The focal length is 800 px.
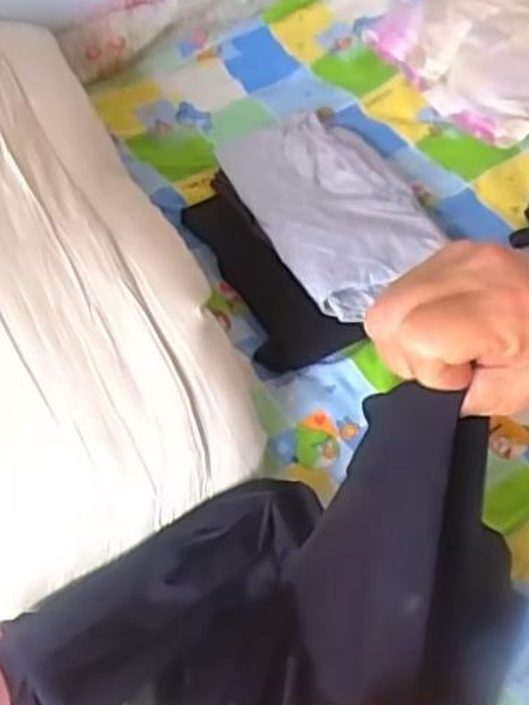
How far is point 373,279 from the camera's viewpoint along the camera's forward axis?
2.932 ft

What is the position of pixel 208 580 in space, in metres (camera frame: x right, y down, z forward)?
(-0.052, 0.215, 0.730)

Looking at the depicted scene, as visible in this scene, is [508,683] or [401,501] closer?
[401,501]

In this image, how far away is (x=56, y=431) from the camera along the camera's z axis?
65.8cm

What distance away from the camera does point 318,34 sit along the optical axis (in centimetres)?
124.5

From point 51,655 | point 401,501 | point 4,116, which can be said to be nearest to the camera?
point 401,501

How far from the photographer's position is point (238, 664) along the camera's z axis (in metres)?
0.69

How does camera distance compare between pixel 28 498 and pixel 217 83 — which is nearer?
pixel 28 498

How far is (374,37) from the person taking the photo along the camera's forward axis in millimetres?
1195

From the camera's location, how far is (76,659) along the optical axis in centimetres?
64.6

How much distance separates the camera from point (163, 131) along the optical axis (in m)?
1.13

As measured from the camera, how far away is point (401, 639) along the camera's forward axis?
31.2cm

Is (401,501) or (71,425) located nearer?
(401,501)

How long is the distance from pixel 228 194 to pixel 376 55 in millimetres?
311

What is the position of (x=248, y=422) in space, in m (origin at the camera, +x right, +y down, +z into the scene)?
(-0.016, 0.070, 0.766)

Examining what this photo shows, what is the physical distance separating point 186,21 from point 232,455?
2.269 feet

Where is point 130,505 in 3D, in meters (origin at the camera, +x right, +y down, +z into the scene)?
(-0.121, 0.139, 0.704)

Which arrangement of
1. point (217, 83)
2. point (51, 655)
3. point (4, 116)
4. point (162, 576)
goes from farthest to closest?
point (217, 83) → point (4, 116) → point (162, 576) → point (51, 655)

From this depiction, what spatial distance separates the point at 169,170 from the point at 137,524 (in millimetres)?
520

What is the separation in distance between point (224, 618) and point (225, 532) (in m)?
0.08

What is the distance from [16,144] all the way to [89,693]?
21.56 inches

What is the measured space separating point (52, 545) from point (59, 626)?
70 mm

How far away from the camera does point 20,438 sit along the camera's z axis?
648mm
